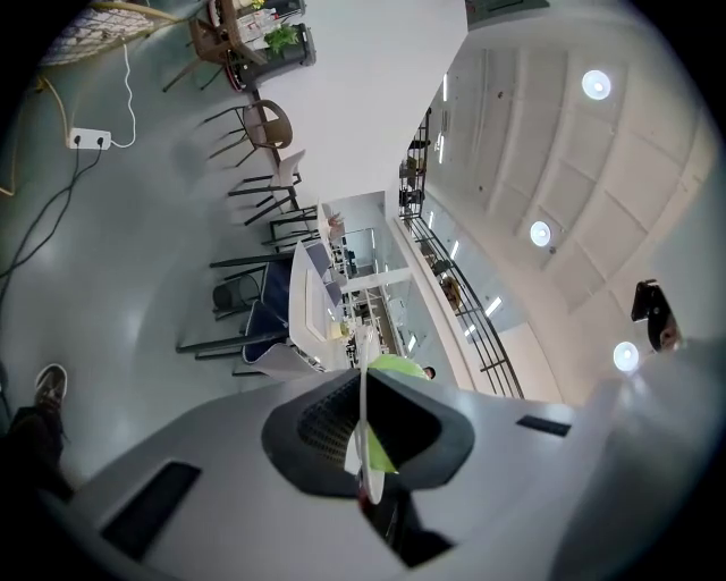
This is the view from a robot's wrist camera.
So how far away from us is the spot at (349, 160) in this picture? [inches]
Approx. 107.4 inches.
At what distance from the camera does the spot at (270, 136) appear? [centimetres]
Approx. 131.3 centimetres.
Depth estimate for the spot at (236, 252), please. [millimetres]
Approx. 1377 millimetres.
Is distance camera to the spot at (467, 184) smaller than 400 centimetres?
No.
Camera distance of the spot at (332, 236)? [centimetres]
Approx. 214.9 centimetres.
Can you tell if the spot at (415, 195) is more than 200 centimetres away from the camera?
Yes.
